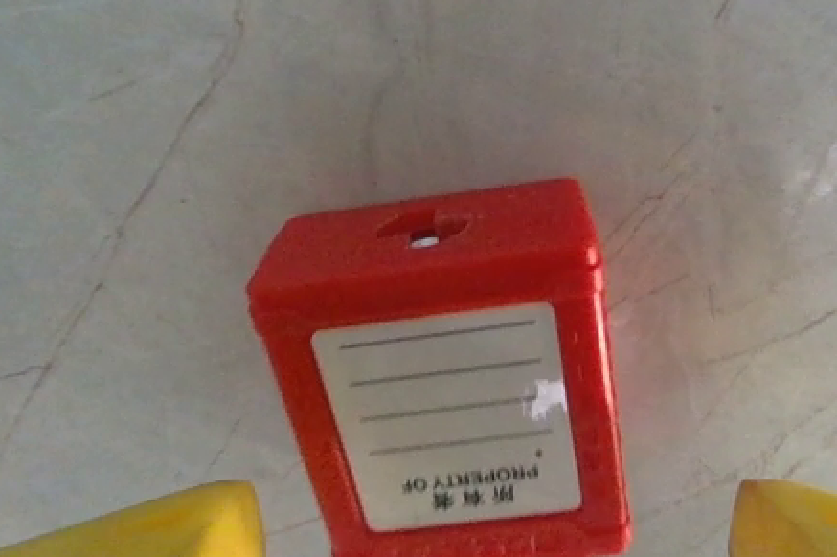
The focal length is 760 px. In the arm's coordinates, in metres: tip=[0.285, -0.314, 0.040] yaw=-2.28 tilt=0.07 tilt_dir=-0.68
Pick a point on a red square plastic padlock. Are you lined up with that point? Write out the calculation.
Red square plastic padlock: at (433, 328)
Spot straight below the gripper: (495, 518)
Gap right in the picture ≈ -0.006 m
Gap up in the picture ≈ 0.027 m
Picture right, in the arm's axes = (cos(yaw), sin(yaw)) = (cos(-2.28), sin(-2.28)) = (-0.651, -0.759)
Picture up, in the arm's axes = (-sin(yaw), cos(yaw)) = (0.759, -0.651)
Move = gap right × picture right + gap up × picture up = -0.006 × (-0.651, -0.759) + 0.027 × (0.759, -0.651) = (0.024, -0.013) m
Goal = tip + move = (0.285, -0.314) + (0.024, -0.013) = (0.309, -0.327) m
Length of the move = √(0.024² + (-0.013)²) = 0.027 m
Lined up (within 0.02 m)? 0.027 ≥ 0.02, so no
